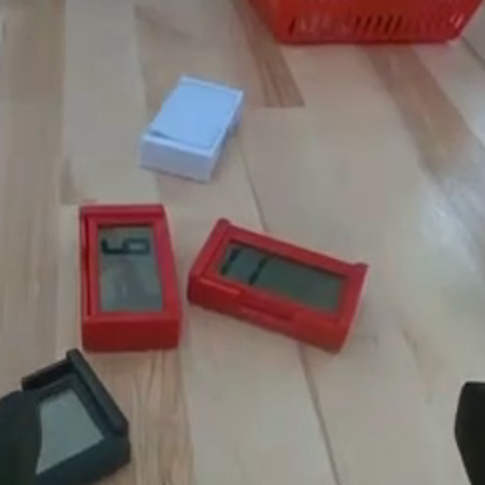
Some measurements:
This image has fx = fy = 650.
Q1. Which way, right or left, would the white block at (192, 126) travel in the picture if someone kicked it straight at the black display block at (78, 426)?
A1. Left

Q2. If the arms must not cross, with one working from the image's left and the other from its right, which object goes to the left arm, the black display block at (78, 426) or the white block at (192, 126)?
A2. The black display block

